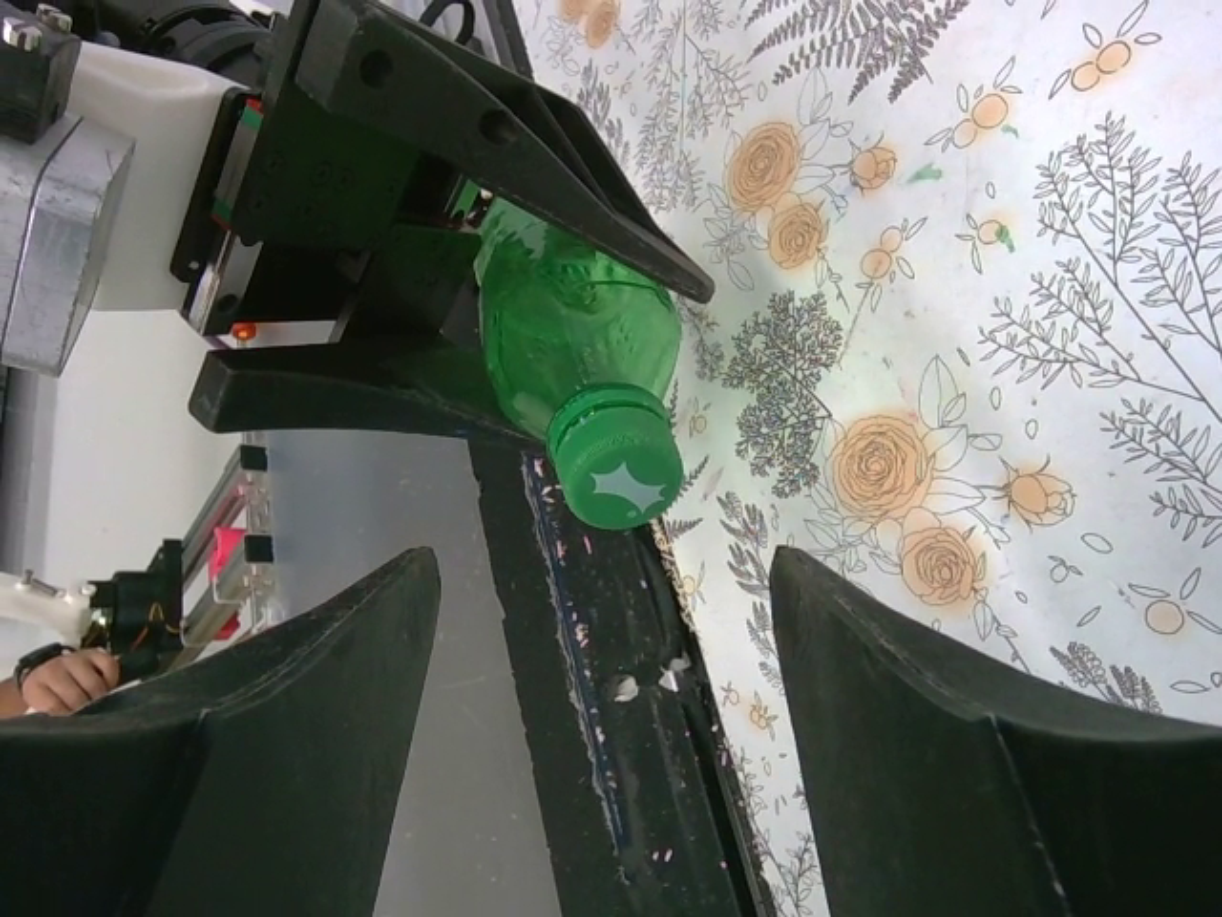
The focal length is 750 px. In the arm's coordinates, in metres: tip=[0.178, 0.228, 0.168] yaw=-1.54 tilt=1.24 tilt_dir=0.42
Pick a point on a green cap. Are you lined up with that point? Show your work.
Green cap: pixel (613, 447)
Going straight down, the gripper lands at: (947, 583)
Error right in the image ≈ -0.013 m
Error up in the image ≈ 0.028 m
Image right, in the arm's axes = (cos(yaw), sin(yaw)) = (cos(-1.54), sin(-1.54)) = (0.031, -1.000)
Image up, in the arm's axes = (-sin(yaw), cos(yaw)) = (1.000, 0.031)
Move = error right × image right + error up × image up = -0.013 × (0.031, -1.000) + 0.028 × (1.000, 0.031) = (0.028, 0.014) m
New position = tip + move = (0.178, 0.228) + (0.028, 0.014) = (0.206, 0.242) m
Length of the move = √(0.028² + 0.014²) = 0.031 m
Lined up (within 0.02 m)? 0.031 ≥ 0.02, so no
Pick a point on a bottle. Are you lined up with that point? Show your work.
Bottle: pixel (583, 333)
Going straight down, the gripper lands at: (947, 583)
Error right in the image ≈ -0.034 m
Error up in the image ≈ 0.064 m
Image right, in the arm's axes = (cos(yaw), sin(yaw)) = (cos(-1.54), sin(-1.54)) = (0.031, -1.000)
Image up, in the arm's axes = (-sin(yaw), cos(yaw)) = (1.000, 0.031)
Move = error right × image right + error up × image up = -0.034 × (0.031, -1.000) + 0.064 × (1.000, 0.031) = (0.063, 0.036) m
New position = tip + move = (0.178, 0.228) + (0.063, 0.036) = (0.241, 0.264) m
Length of the move = √(0.063² + 0.036²) = 0.073 m
Lined up (within 0.02 m)? 0.073 ≥ 0.02, so no
